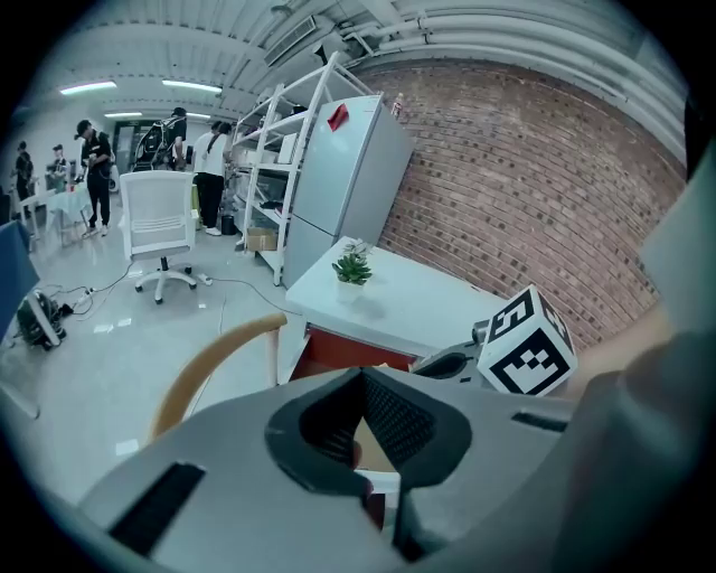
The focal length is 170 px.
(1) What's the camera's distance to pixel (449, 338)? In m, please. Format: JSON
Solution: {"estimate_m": 0.335}
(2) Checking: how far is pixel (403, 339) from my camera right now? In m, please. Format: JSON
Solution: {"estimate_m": 0.291}
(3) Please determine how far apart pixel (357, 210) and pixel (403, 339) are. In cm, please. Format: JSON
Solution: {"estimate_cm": 93.2}
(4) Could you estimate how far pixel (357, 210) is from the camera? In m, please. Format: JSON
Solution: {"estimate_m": 1.025}
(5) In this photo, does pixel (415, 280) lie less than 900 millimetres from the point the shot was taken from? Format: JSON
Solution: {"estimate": true}
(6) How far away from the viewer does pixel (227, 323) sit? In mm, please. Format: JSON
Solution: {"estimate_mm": 946}
